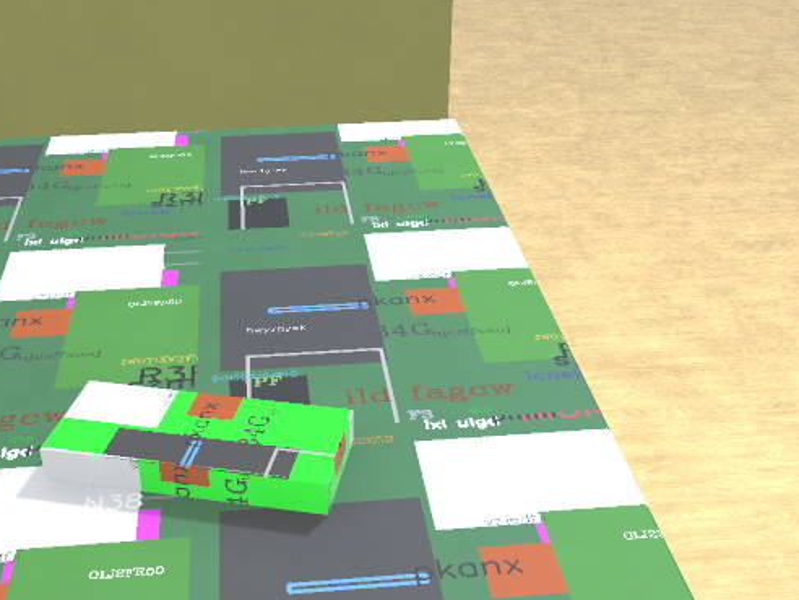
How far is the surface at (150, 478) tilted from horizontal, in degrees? 90
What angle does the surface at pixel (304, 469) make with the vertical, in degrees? 90
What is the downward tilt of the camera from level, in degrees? 30
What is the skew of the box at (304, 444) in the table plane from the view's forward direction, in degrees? 81
